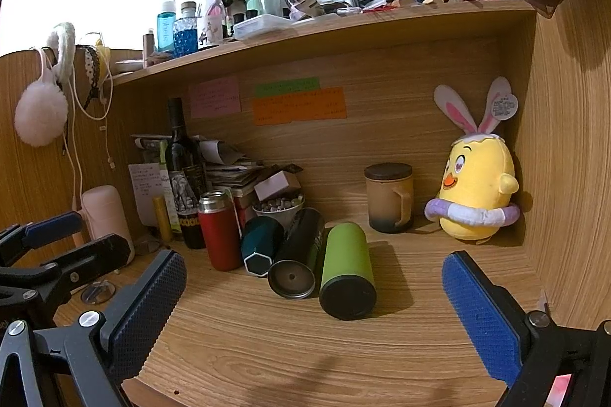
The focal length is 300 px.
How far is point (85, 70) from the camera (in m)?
0.470
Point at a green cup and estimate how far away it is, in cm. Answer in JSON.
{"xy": [347, 296], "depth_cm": 32.6}
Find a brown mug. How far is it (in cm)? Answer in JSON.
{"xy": [391, 182], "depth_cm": 51.8}
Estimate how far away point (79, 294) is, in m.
0.385
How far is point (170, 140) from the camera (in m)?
0.542
